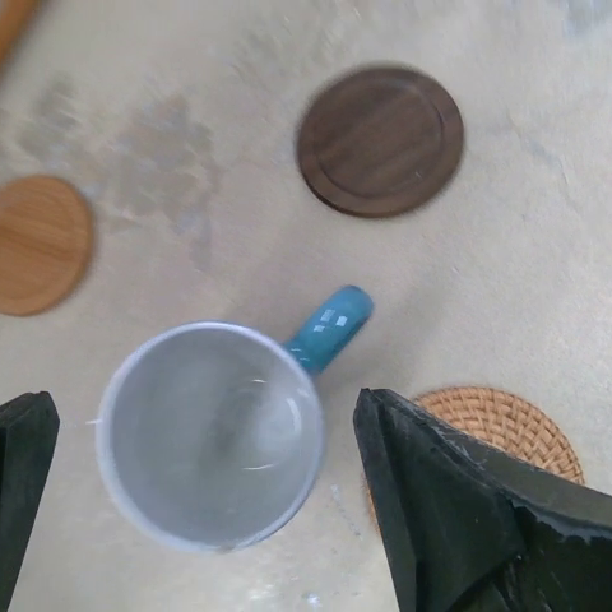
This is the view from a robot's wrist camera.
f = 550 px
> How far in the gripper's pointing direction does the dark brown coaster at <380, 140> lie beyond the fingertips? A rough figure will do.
0.19m
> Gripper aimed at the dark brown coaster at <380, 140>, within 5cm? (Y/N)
N
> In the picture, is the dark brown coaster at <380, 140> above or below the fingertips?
above
